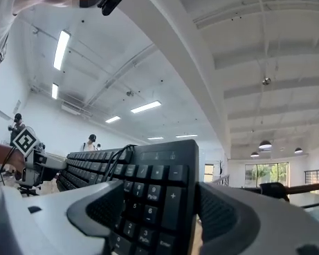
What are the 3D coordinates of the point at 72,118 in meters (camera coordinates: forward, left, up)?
(4.237, 4.225, 0.474)

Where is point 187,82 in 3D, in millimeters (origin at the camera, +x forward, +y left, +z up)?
(1165, -327, 536)

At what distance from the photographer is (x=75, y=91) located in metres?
3.493

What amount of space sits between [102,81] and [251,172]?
9.494 metres

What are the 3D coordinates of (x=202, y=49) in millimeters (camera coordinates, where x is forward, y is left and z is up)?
(1337, -659, 1219)

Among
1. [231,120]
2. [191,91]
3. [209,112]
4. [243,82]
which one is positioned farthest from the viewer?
[231,120]

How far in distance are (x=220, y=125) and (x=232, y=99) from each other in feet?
6.519

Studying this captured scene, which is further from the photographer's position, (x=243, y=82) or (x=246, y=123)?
(x=246, y=123)

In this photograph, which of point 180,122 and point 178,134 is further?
point 178,134

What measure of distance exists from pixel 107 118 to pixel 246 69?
6.394 meters

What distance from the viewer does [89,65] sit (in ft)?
7.972

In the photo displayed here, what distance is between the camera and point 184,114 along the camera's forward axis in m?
4.972

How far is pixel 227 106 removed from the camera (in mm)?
3630

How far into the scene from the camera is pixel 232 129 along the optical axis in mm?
4955

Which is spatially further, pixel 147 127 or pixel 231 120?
pixel 147 127

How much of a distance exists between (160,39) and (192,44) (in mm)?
460

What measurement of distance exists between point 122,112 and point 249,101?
18.888 ft

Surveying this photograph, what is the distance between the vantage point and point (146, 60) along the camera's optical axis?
8.061 ft

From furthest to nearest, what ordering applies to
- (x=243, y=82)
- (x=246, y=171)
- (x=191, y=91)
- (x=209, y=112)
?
(x=246, y=171) → (x=243, y=82) → (x=209, y=112) → (x=191, y=91)

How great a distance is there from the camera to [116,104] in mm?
4676

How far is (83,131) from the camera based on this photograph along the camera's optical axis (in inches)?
181.80

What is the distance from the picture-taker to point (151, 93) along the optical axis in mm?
3755

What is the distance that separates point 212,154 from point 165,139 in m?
3.267
